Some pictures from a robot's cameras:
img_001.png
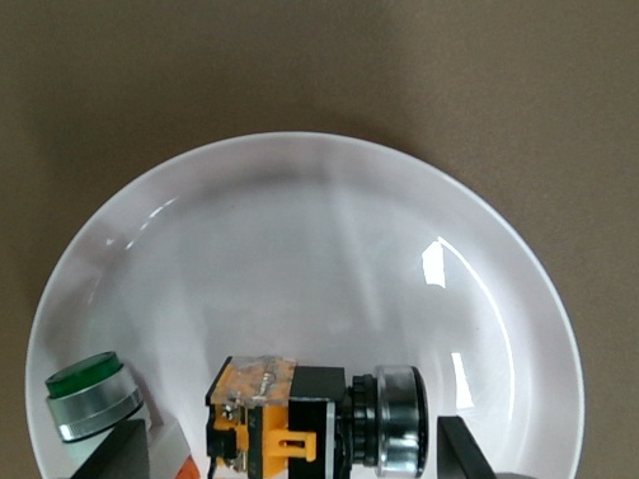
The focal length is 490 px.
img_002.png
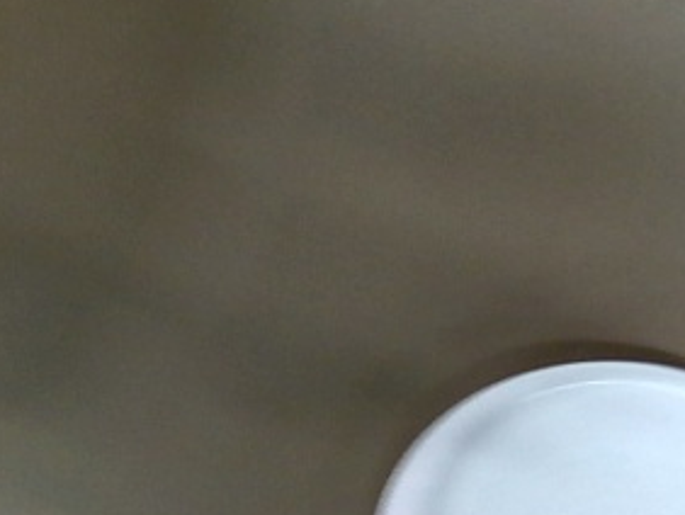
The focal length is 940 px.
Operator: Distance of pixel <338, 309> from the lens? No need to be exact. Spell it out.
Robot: Thirty-five centimetres.
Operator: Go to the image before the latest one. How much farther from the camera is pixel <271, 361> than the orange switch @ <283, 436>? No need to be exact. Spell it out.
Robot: Three centimetres.
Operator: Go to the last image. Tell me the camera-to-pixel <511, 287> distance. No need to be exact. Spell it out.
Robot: Thirty-two centimetres.
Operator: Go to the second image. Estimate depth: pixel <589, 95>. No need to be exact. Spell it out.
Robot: Thirty centimetres.
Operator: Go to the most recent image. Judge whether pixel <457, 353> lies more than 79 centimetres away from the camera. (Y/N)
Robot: N.
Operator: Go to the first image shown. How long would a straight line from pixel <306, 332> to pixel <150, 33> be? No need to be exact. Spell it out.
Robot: Eleven centimetres.
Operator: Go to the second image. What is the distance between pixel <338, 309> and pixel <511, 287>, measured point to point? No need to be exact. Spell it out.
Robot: Seven centimetres.
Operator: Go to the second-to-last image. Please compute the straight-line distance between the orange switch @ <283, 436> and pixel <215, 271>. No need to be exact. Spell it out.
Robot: Six centimetres.
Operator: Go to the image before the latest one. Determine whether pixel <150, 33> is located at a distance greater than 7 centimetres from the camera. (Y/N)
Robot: Y.
